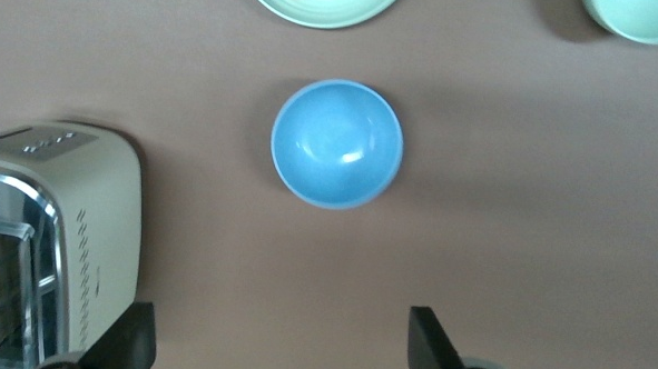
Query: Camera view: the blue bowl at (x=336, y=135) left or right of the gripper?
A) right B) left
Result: A
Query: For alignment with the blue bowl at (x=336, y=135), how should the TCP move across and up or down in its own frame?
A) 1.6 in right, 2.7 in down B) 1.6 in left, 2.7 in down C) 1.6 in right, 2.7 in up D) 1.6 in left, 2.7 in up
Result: C
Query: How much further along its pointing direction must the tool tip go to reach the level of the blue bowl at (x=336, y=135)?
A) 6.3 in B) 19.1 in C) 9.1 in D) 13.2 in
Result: D
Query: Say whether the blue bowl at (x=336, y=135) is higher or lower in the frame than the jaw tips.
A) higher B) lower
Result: A
